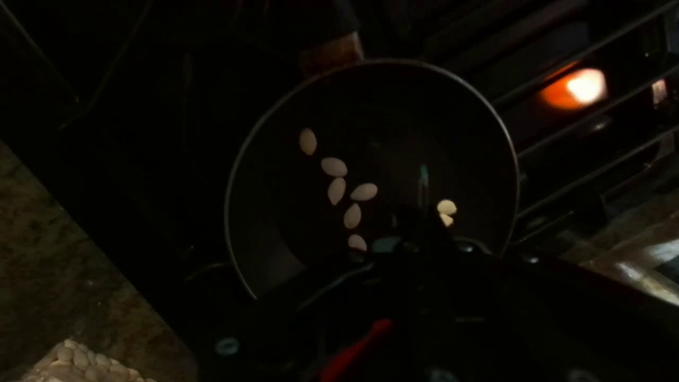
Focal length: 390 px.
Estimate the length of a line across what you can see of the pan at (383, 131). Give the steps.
Actual span ≈ 18.0 cm
Edge pixels: (229, 178), (505, 130)
Span in the image = √((505 - 229)² + (178 - 130)²) = 280 px
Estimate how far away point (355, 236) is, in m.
0.296
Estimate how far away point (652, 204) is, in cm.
43.6
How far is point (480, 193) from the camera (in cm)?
29.1
